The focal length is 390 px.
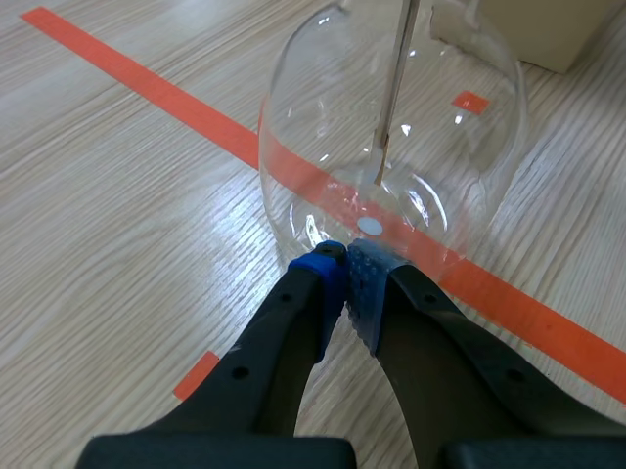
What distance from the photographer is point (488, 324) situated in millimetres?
155

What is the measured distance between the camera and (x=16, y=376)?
148mm

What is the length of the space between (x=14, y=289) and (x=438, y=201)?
19.5cm

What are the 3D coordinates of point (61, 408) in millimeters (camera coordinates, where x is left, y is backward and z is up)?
(95, -141, -62)

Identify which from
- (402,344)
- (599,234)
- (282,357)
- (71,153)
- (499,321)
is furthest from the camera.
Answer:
(71,153)

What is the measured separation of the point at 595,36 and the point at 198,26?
28.2 cm

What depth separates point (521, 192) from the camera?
19.2 cm

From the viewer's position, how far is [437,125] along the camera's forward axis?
0.21m

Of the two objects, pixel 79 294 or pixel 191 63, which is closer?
pixel 79 294

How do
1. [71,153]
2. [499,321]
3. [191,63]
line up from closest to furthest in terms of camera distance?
[499,321]
[71,153]
[191,63]

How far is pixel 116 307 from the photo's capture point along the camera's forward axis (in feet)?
0.53

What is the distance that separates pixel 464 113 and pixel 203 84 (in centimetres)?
16.0

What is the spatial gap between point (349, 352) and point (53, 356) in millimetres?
118

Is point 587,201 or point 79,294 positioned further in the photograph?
point 587,201

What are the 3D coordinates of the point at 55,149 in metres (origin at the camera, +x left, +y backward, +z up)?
(0.147, -0.214, 0.052)

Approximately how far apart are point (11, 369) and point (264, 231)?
11.5cm

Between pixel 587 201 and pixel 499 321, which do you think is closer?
pixel 499 321

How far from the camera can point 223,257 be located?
17.5cm

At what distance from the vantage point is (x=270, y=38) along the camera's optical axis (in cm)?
26.9

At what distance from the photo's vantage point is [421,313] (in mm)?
85

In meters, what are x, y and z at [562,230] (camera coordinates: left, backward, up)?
(-0.117, -0.180, 0.006)

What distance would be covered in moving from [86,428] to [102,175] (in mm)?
126

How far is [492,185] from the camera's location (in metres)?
0.19
